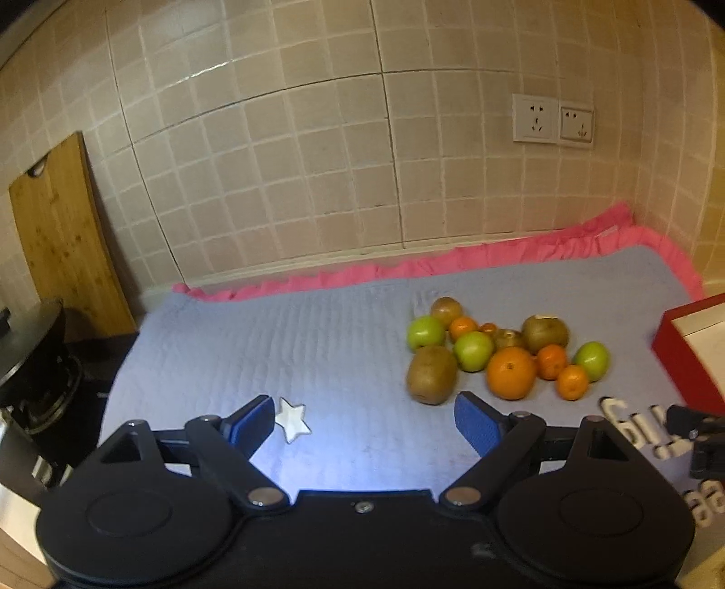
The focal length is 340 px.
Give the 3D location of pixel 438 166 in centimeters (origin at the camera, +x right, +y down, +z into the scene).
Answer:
(12.2, -24.5, 50.7)

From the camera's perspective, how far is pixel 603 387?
33.0 centimetres

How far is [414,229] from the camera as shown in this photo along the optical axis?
57.6 cm

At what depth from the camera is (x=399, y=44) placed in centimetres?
38.1

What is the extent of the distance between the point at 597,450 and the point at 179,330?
1.651 ft

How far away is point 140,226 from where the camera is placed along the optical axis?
541 millimetres

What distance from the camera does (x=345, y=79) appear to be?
41.7 cm

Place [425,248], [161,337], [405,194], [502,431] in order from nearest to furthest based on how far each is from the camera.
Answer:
1. [502,431]
2. [161,337]
3. [405,194]
4. [425,248]

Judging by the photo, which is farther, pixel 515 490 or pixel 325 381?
pixel 325 381

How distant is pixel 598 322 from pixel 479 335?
0.700 ft

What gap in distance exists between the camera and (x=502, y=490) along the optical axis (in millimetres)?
63

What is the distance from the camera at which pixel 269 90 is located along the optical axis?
1.386ft

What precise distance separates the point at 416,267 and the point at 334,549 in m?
0.54

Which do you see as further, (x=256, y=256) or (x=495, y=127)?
(x=256, y=256)

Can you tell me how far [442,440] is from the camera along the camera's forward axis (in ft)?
1.06

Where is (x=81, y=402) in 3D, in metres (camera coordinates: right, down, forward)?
(-0.522, 0.157, 0.450)

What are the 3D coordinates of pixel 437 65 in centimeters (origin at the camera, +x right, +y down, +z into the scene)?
(11.1, -38.0, 40.2)

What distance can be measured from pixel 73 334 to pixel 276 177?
0.60 m

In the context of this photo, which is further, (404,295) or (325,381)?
(404,295)

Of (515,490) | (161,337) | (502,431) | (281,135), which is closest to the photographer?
(515,490)

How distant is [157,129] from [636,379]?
0.81 m

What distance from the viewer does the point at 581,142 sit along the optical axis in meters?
0.46

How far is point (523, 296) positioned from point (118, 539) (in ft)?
1.75
